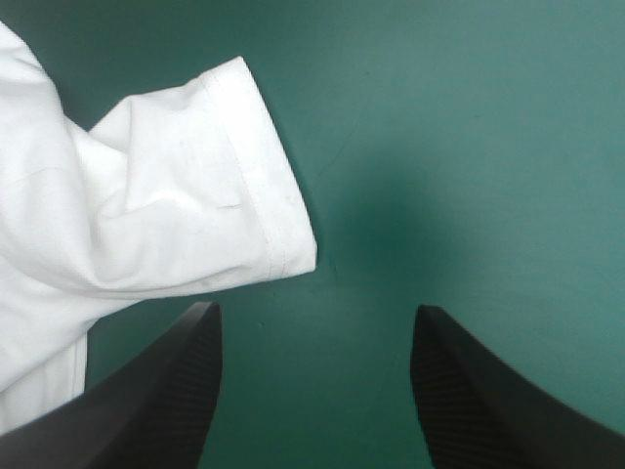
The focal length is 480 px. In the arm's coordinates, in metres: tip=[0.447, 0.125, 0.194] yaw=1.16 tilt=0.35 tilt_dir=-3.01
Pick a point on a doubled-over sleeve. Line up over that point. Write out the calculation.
Doubled-over sleeve: at (174, 199)
Spot straight below the gripper: (356, 265)
Gap right in the image ≈ -0.081 m
Gap up in the image ≈ 0.030 m
Image right, in the arm's axes = (cos(yaw), sin(yaw)) = (cos(1.16), sin(1.16)) = (0.399, 0.917)
Image up, in the arm's axes = (-sin(yaw), cos(yaw)) = (-0.917, 0.399)
Move = gap right * image right + gap up * image up = -0.081 * (0.399, 0.917) + 0.030 * (-0.917, 0.399) = (-0.060, -0.062) m
Goal = tip + move = (0.447, 0.125) + (-0.060, -0.062) = (0.387, 0.063) m
Distance to move = sqrt((-0.060)^2 + (-0.062)^2) = 0.086 m
Lined up before moving (within 0.02 m)? 0.086 >= 0.02, so no
